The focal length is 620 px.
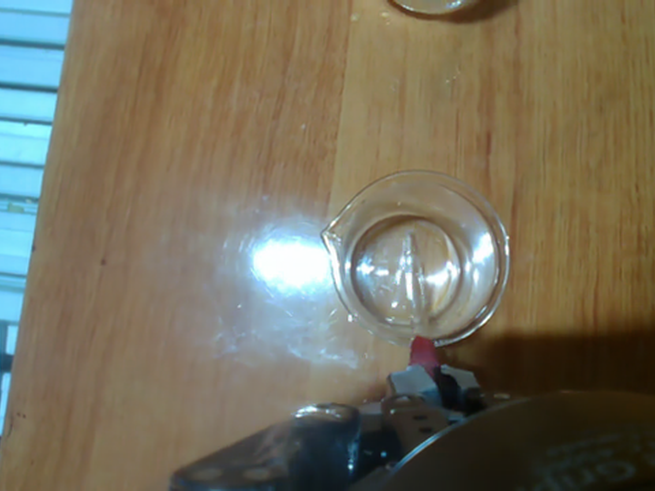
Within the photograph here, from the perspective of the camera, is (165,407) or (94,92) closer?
(165,407)

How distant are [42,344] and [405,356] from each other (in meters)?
0.201

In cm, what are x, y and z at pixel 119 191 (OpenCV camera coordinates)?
(-11.8, -3.1, 35.1)

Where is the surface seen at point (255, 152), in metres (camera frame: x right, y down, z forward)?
(-0.040, -0.053, 0.349)

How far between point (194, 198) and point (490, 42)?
0.614 feet

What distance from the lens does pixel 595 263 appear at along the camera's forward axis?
0.331m

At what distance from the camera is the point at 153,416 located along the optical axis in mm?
336

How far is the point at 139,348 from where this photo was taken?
340mm

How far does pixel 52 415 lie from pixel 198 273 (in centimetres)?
11.1

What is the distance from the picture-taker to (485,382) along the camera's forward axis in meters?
0.327

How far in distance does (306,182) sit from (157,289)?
102 millimetres

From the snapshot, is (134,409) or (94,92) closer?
(134,409)

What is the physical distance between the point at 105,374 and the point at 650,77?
340mm

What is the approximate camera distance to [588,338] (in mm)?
327

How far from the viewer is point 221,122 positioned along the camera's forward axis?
0.352 metres

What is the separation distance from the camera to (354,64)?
0.351 m

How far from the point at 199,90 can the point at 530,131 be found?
0.186 meters

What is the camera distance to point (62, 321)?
345 mm

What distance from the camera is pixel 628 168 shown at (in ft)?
1.100

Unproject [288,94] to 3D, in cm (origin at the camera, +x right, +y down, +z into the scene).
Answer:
(-2.2, -8.6, 35.1)

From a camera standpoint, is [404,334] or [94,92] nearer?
[404,334]
